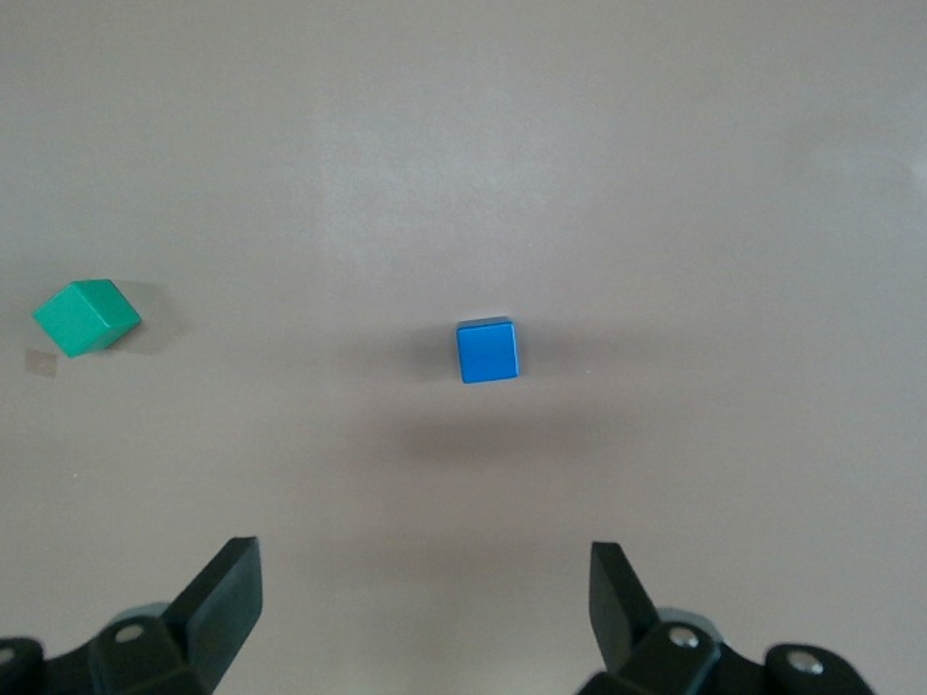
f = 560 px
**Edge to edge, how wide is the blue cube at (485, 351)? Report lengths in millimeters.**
~51 millimeters.

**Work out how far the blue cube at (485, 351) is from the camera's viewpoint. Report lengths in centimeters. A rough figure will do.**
~49 centimeters.

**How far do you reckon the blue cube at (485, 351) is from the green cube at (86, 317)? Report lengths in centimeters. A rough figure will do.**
~34 centimeters.

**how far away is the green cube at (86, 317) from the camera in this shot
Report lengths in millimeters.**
~475 millimeters.

